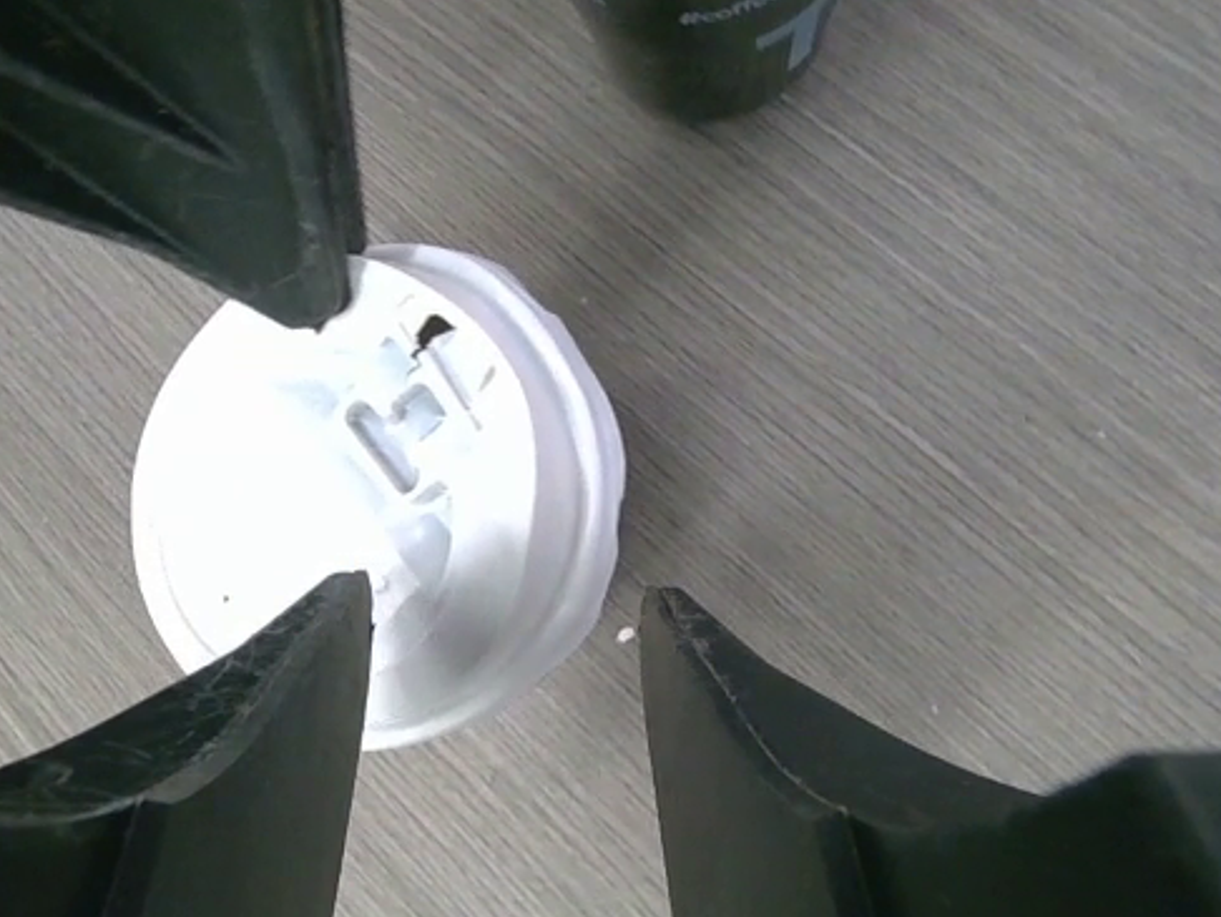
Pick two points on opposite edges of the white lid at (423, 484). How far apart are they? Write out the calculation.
True size ≈ 8.9 cm
Endpoints: (141, 589), (612, 415)
Size in pixels = √((612 − 141)² + (589 − 415)²) = 502 px
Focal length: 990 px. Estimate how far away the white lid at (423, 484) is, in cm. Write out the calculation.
Depth = focal length × true size / size in pixels = 990 × 8.9 / 502 = 17.6 cm
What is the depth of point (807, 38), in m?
0.239
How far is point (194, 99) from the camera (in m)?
0.123
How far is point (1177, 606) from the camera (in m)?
0.243
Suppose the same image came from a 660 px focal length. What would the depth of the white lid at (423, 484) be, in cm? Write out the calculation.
Depth = focal length × true size / size in pixels = 660 × 8.9 / 502 = 11.7 cm
